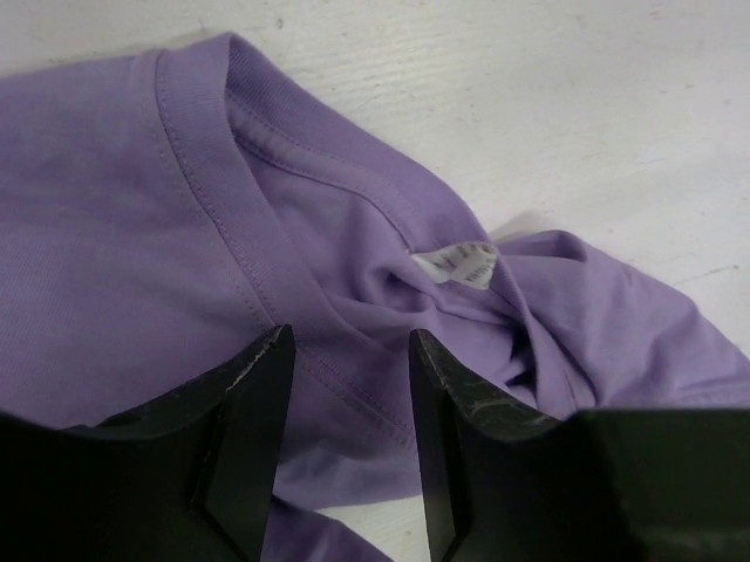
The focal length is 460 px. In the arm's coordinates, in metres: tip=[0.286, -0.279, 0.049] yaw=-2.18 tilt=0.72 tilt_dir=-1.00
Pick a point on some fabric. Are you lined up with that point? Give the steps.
Fabric: pixel (191, 205)
Going straight down, the gripper lands at: (341, 327)
Offset right in the picture ≈ -0.046 m
Offset up in the picture ≈ 0.043 m
Picture right, in the arm's axes = (cos(yaw), sin(yaw)) = (cos(-2.18), sin(-2.18)) = (-0.572, -0.820)
Picture up, in the arm's axes = (-sin(yaw), cos(yaw)) = (0.820, -0.572)
Move = offset right × picture right + offset up × picture up = -0.046 × (-0.572, -0.820) + 0.043 × (0.820, -0.572) = (0.062, 0.013) m
Target = tip + move = (0.286, -0.279) + (0.062, 0.013) = (0.348, -0.266) m
Length of the move = √(0.062² + 0.013²) = 0.063 m
Lined up (within 0.02 m)? 0.063 ≥ 0.02, so no
